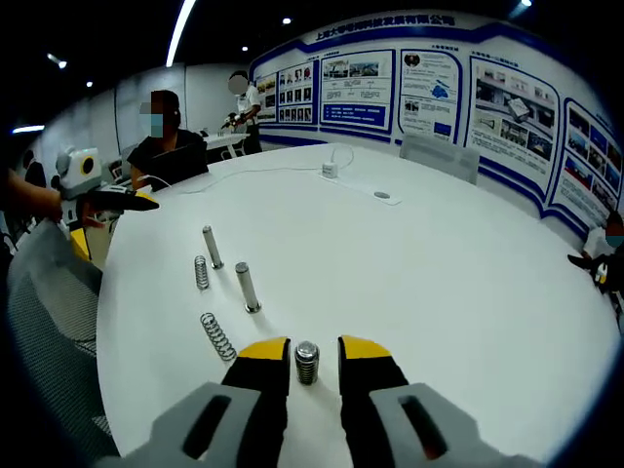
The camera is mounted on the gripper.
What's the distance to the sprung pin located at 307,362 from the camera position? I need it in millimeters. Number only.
107
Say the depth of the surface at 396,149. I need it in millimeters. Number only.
2022
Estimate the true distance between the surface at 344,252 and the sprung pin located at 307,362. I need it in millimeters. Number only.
189
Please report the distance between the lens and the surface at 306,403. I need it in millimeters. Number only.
123
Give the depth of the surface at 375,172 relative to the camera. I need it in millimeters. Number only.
642
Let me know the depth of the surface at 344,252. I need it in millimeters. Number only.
282
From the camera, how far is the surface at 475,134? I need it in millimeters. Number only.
1259
